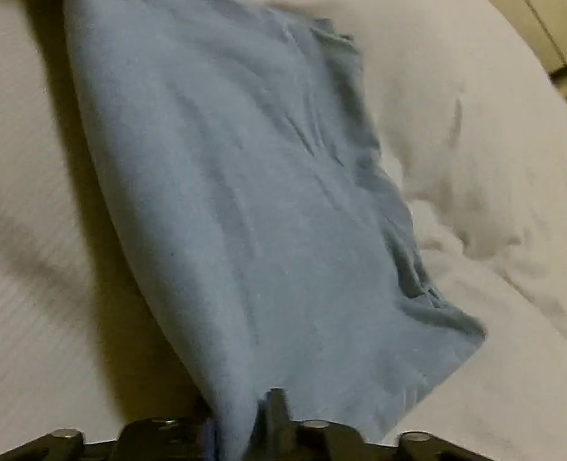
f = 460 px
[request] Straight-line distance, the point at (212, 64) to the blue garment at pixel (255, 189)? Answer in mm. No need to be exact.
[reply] 81mm.
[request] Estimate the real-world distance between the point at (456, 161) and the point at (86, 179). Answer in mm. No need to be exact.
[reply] 319mm.
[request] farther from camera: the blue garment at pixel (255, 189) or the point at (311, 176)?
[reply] The point at (311, 176).
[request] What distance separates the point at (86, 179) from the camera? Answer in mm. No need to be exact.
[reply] 168mm.
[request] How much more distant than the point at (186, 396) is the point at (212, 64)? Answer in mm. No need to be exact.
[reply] 76mm.
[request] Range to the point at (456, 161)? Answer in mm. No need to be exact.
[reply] 387mm.
